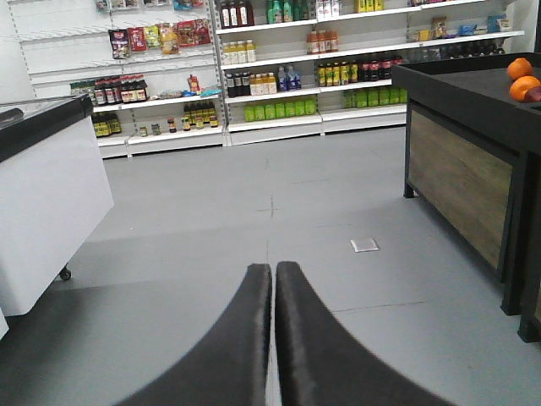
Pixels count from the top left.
Operator: camera to the spot at (388,222) distance pls
[feet]
Robot: 7.1 ft
Operator: how much farther is the spot at (467,219) compared to the spot at (28,128)
[feet]
Robot: 1.2 ft
Operator: Let me know the depth of the spot at (364,133). [feet]
Robot: 12.5 ft
Operator: What is the depth value of the spot at (362,58), in feet?
Robot: 12.8 ft
